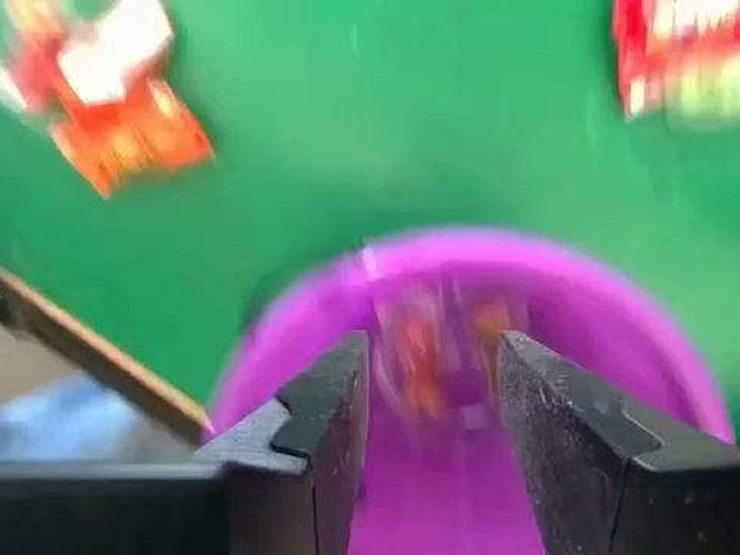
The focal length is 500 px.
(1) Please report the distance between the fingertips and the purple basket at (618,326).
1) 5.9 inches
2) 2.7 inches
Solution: 2
